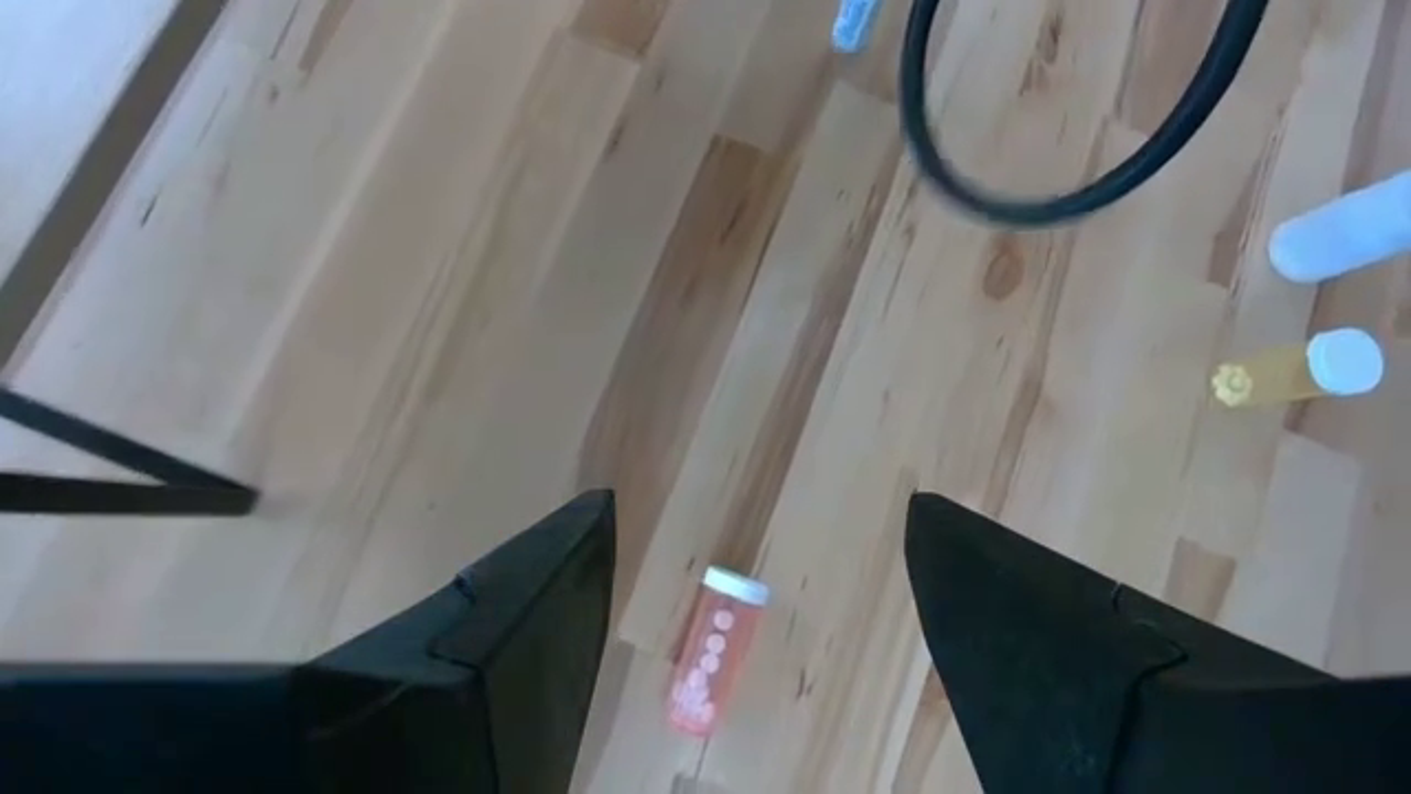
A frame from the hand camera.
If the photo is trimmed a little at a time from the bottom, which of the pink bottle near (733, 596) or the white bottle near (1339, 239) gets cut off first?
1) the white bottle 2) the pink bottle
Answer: 2)
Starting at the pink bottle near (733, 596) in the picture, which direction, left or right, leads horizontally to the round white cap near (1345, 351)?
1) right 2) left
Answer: 1)
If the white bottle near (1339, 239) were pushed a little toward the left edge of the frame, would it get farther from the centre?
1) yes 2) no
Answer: 2)
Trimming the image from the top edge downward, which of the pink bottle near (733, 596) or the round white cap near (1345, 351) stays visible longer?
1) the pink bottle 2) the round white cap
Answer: 1)
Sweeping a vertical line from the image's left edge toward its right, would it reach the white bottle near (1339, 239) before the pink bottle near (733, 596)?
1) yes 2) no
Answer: 2)
